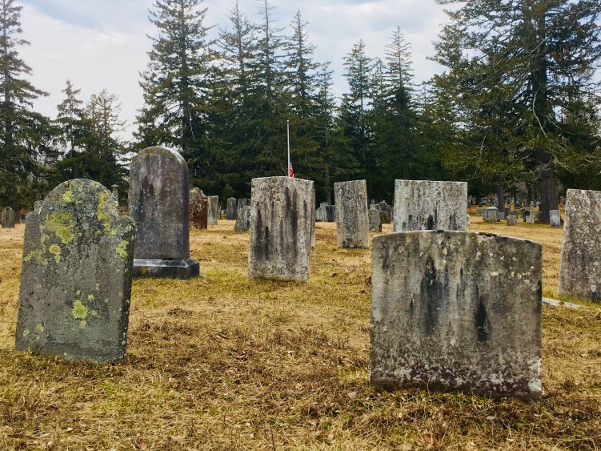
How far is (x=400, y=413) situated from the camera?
3084 millimetres

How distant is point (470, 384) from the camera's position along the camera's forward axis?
3299 millimetres

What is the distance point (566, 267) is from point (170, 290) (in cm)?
595

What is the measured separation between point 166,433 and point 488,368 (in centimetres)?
217

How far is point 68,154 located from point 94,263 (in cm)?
4087

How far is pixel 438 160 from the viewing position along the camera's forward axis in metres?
43.9

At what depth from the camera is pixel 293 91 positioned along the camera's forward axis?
4317 cm

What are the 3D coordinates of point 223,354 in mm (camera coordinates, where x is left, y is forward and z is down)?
(689, 4338, 1160)

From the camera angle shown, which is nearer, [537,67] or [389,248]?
[389,248]

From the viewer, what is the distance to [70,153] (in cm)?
4030

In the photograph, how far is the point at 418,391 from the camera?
3.35m

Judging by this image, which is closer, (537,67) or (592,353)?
(592,353)

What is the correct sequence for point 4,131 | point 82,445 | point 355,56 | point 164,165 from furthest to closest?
point 355,56 → point 4,131 → point 164,165 → point 82,445

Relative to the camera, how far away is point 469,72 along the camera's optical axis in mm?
29059

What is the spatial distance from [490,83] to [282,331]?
2777 cm

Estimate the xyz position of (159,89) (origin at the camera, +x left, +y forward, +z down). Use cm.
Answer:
(1062, 3666, -1030)

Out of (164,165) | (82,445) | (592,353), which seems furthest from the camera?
(164,165)

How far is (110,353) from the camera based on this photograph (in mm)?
4015

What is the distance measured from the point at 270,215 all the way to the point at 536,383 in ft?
19.0

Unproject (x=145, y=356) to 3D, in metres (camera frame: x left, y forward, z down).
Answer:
(1.34, 4.20, 1.14)

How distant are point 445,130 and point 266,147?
16936 mm

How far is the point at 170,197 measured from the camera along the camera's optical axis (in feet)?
27.2

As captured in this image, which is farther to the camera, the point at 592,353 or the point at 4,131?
the point at 4,131
